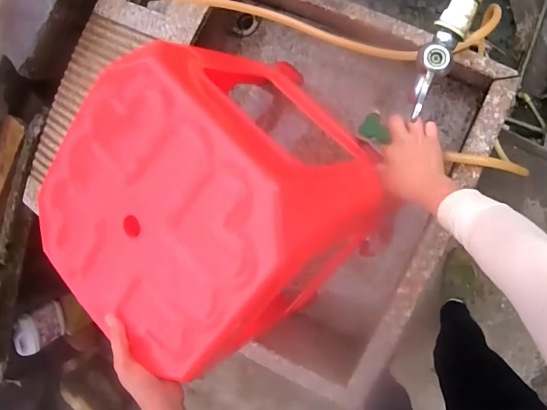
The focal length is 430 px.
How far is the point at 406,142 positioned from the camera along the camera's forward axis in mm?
525

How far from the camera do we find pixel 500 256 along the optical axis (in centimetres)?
33.2

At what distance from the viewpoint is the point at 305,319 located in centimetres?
86.4

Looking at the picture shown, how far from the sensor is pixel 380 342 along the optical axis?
621mm

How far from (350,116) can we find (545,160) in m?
0.61

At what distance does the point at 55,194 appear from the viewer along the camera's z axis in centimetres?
44.8

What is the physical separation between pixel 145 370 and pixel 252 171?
0.25 metres

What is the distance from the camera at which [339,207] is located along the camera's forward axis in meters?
0.46

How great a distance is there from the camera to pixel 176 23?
705 millimetres

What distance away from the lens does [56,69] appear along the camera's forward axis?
0.79 metres

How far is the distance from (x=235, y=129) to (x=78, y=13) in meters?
0.62

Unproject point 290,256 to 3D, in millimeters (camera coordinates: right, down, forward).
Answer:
(15, 45, 379)

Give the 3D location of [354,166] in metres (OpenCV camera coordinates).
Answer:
(0.106, -0.050, 0.553)

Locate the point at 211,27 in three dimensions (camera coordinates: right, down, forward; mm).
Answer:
(-152, -378, 872)

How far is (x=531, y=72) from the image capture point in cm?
125.5
